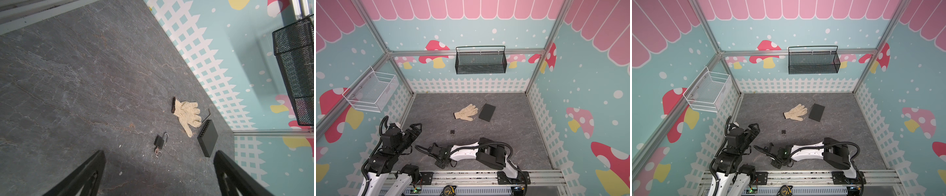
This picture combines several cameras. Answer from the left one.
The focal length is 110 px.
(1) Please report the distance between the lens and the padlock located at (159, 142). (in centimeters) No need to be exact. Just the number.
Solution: 36
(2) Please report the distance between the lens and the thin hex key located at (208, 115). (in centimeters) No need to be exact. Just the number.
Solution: 65
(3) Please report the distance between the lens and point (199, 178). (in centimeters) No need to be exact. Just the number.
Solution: 47
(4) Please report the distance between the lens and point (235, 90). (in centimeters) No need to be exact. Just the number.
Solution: 67
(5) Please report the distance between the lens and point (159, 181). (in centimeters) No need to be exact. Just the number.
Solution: 34
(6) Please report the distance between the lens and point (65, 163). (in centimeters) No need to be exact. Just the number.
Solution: 21
